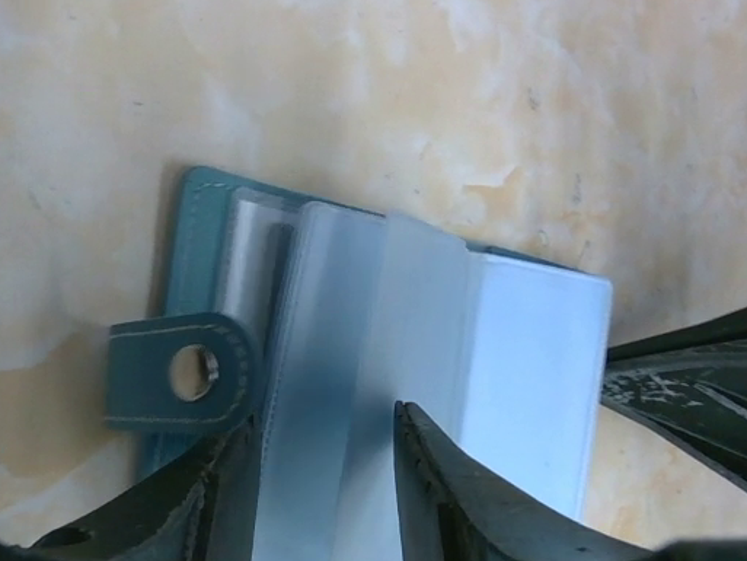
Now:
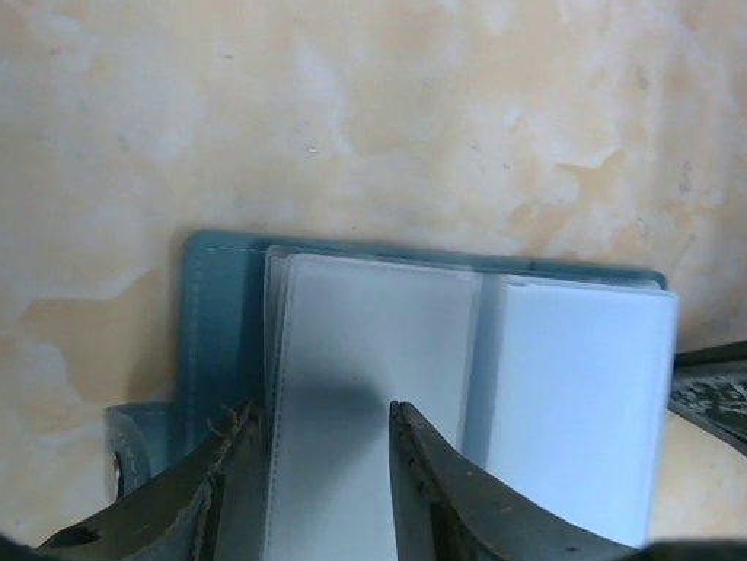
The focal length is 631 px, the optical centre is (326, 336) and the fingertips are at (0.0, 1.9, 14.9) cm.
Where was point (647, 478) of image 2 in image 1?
[585, 462]
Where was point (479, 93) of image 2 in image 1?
[387, 124]
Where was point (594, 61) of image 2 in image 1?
[489, 87]
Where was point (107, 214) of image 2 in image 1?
[22, 278]
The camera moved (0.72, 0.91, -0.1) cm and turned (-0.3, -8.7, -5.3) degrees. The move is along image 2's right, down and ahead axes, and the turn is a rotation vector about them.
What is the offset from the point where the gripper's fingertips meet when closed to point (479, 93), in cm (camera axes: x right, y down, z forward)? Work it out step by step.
Same point in image 1: (387, 124)
Lens distortion: small
Without the rotation = (387, 124) rotated by (0.3, 8.7, 5.3) degrees = (506, 125)
Disparity in y = 125 − 93 = 32 px
Pixels from centre = 125 − 336 = -211 px
Depth = (focal length × move down − pixels from centre × move ahead) / disparity = (631 × 0.91 − (-211) × (-0.1)) / 32 = (574.21 − 21.1) / 32 = 553.11 / 32 = 17.3 cm
Right of the camera = (x − centre x) × depth / focal length = (479 − 326) × 17.3 / 631 = 4.2 cm
Down from the camera = (y − centre y) × depth / focal length = (93 − 336) × 17.3 / 631 = -6.7 cm
Offset = (right, down, depth) − fingertips = (4.2, -6.7, 17.3) − (0.0, 1.9, 14.9) = (4.2, -8.6, 2.4) cm
Would the fingertips close on that exact spot? no
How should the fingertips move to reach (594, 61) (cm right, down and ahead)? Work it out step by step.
Same point in image 1: (489, 87)
Lens distortion: small
Without the rotation = (489, 87) rotated by (0.3, 8.7, 5.3) degrees = (621, 91)
Disparity in y = 91 − 61 = 30 px
Pixels from centre = 91 − 336 = -245 px
Depth = (focal length × move down − pixels from centre × move ahead) / disparity = (631 × 0.91 − (-245) × (-0.1)) / 30 = (574.21 − 24.5) / 30 = 549.71 / 30 = 18.3 cm
Right of the camera ≈ 7.9 cm
Down from the camera ≈ -8.1 cm
Offset = (right, down, depth) − fingertips = (7.9, -8.1, 18.3) − (0.0, 1.9, 14.9) = (7.9, -10.0, 3.4) cm
Would the fingertips close on that exact spot? no
